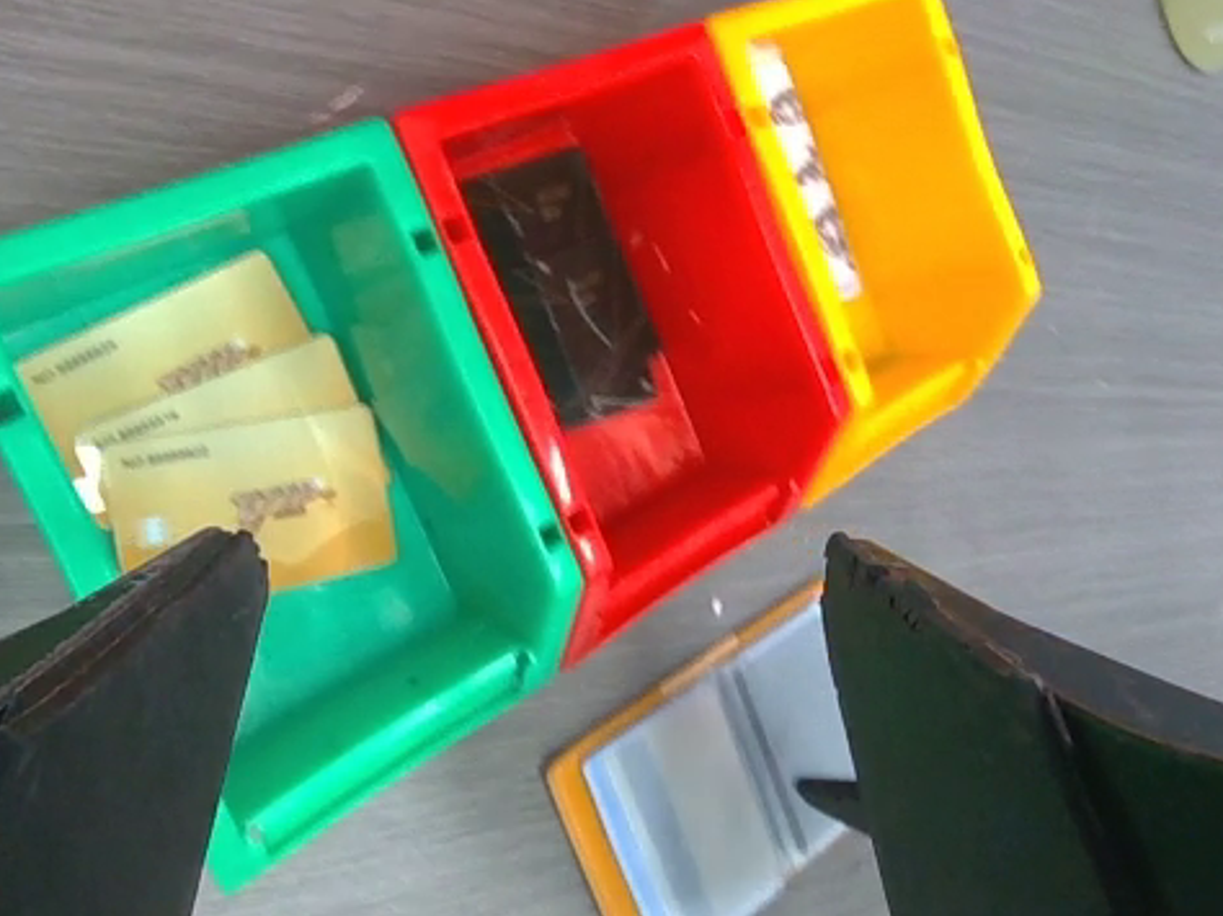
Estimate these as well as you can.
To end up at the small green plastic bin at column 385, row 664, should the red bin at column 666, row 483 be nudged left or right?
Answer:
left
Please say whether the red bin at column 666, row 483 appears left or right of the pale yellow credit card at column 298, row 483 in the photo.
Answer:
right
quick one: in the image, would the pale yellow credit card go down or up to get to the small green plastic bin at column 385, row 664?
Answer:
down
